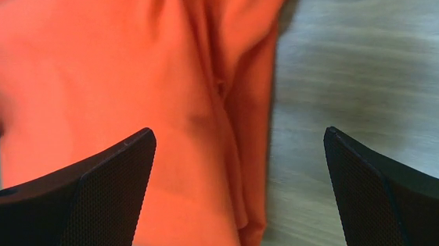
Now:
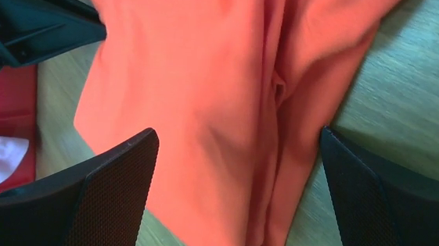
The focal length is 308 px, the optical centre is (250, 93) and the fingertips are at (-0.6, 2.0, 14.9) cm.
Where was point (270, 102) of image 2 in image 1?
[217, 99]
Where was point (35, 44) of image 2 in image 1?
out of view
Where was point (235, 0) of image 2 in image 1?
[164, 25]
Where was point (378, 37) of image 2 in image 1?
[281, 25]
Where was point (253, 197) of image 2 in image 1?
[229, 182]
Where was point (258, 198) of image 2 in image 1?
[233, 184]
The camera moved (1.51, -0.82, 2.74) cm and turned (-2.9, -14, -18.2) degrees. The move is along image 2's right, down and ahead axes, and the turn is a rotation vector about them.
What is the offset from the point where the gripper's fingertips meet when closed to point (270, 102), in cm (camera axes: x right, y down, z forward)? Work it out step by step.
In image 1: (217, 99)
Lens distortion: small
Without the rotation = (217, 99) rotated by (2.9, 14, 18.2) degrees = (294, 85)
Shift in x = 294 - 270 = 24 px
Pixels from centre = 294 - 250 = 44 px
Depth = (focal length * move right - pixels from centre * move ahead) / shift = (308 * 1.51 - 44 * 2.74) / 24 = (465.08 - 120.56) / 24 = 344.52 / 24 = 14.4 cm
Right of the camera = (x - centre x) * depth / focal length = (270 - 250) * 14.4 / 308 = 0.9 cm
Down from the camera = (y - centre y) * depth / focal length = (102 - 93) * 14.4 / 308 = 0.4 cm
Offset = (right, down, depth) - fingertips = (0.9, 0.4, 14.4) - (-0.6, 2.0, 14.9) = (1.5, -1.6, -0.5) cm
Between the fingers? maybe
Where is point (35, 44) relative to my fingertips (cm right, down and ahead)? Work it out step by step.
In image 1: out of view, so can't triangulate
Depth: about 26.0 cm
Right of the camera: about -18.4 cm
Down from the camera: about -4.2 cm
Offset = (right, down, depth) - fingertips = (-18.4, -4.2, 26.0) - (-0.6, 2.0, 14.9) = (-17.8, -6.2, 11.1) cm
Between the fingers? no
